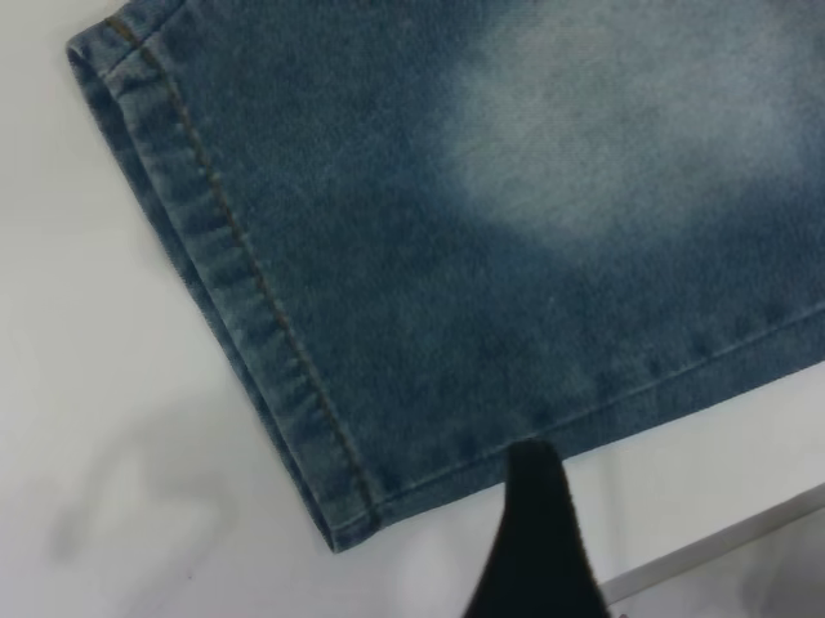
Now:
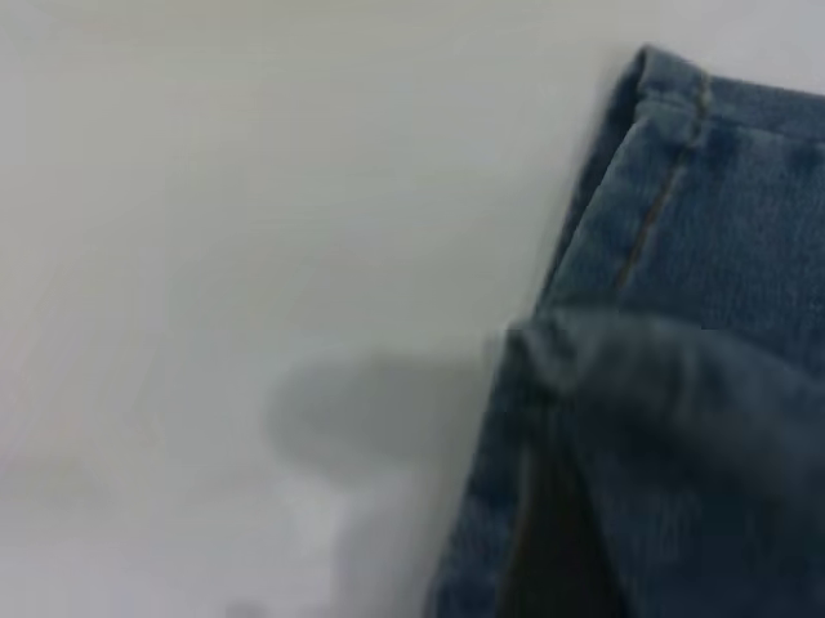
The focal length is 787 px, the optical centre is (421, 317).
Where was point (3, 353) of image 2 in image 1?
out of view
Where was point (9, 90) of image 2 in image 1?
out of view
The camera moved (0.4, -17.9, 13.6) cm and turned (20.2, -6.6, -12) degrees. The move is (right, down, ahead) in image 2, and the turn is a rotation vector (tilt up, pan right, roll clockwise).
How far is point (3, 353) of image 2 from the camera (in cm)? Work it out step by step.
Match in image 1: out of view, so can't triangulate
Depth by eye ≈ 19.9 cm
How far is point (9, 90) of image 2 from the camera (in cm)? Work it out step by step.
Match in image 1: out of view, so can't triangulate
Depth by eye ≈ 22.3 cm
